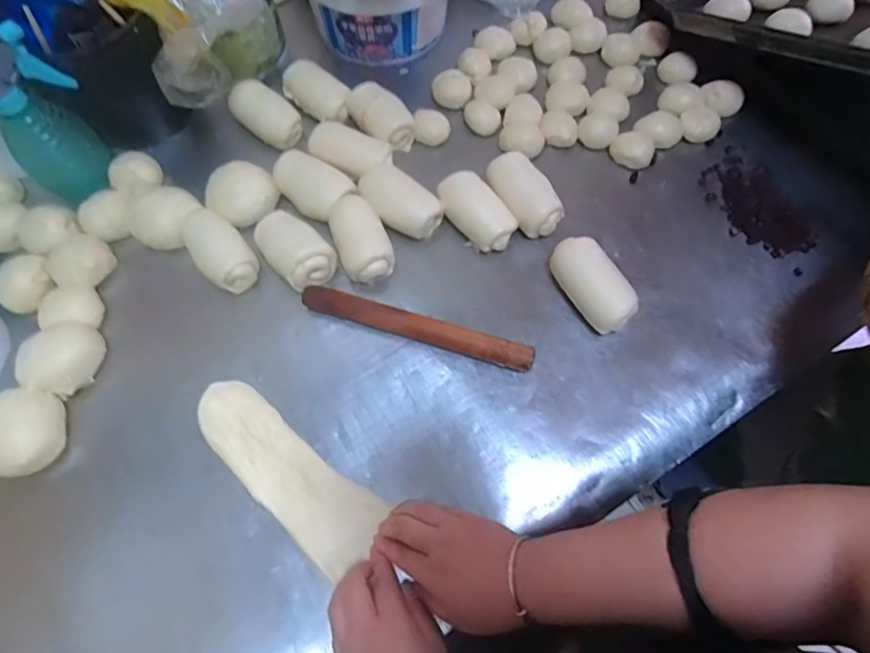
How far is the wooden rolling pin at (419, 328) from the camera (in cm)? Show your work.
Edge pixels: (302, 294), (533, 362)
True span ≈ 24.8 cm
Span in pixels = √((533 - 302)² + (362 - 294)²) = 241 px
Focal length ≈ 510 px
Distance from the camera = focal length · true span / span in pixels = 510 · 24.8 / 241 = 52.5 cm
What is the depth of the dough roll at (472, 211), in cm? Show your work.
Edge pixels: (444, 178), (508, 243)
True span ≈ 10.4 cm
Span in pixels = √((508 - 444)² + (243 - 178)²) = 91 px
Distance from the camera = focal length · true span / span in pixels = 510 · 10.4 / 91 = 58.3 cm
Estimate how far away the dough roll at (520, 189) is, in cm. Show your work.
Edge pixels: (500, 155), (553, 231)
True span ≈ 10.8 cm
Span in pixels = √((553 - 500)² + (231 - 155)²) = 93 px
Distance from the camera = focal length · true span / span in pixels = 510 · 10.8 / 93 = 59.2 cm
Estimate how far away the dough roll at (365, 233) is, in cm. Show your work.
Edge pixels: (344, 194), (377, 280)
True span ≈ 10.2 cm
Span in pixels = √((377 - 344)² + (280 - 194)²) = 92 px
Distance from the camera = focal length · true span / span in pixels = 510 · 10.2 / 92 = 56.5 cm
